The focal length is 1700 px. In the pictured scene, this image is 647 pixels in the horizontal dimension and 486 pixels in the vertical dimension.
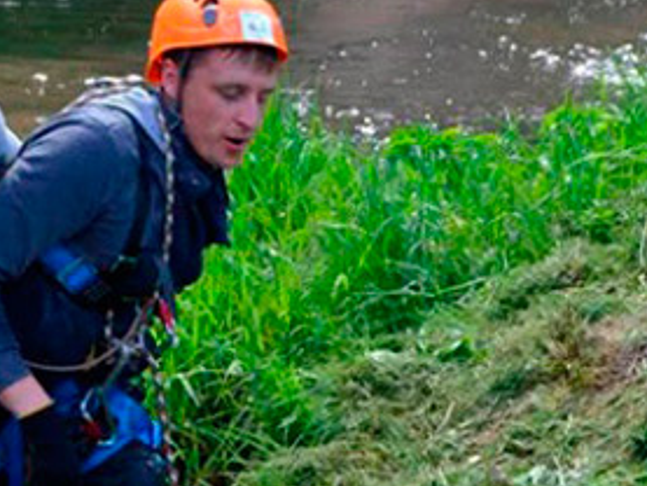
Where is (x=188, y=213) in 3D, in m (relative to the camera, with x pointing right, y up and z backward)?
(-0.28, 0.06, -3.47)

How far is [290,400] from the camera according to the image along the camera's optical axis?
493cm

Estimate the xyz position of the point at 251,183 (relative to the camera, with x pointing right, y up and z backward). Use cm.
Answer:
(-27, 22, -643)

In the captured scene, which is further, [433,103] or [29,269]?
[433,103]

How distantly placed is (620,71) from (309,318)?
6281mm

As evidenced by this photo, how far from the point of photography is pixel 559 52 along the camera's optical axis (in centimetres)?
1256

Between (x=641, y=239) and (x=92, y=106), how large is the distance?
2429 millimetres

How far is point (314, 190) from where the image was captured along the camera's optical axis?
6.28 m

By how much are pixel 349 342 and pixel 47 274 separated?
195 cm

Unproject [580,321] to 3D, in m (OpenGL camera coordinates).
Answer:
(0.70, -0.21, -4.76)

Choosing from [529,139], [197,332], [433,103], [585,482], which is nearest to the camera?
[585,482]

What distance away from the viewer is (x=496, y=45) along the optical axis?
1279 centimetres

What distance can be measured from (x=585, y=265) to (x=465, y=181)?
3.03 feet

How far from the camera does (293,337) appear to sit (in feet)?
17.3

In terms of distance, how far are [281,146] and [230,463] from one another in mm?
2008

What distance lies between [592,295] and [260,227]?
162 cm

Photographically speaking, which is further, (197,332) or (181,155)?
(197,332)

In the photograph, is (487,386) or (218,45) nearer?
(218,45)

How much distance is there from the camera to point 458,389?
15.4 ft

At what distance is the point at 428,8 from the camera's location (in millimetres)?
14546

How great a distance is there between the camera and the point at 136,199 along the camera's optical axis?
3342 millimetres

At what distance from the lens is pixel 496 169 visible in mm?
6223

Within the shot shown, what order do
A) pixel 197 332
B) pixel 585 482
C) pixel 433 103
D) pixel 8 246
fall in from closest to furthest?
pixel 8 246, pixel 585 482, pixel 197 332, pixel 433 103
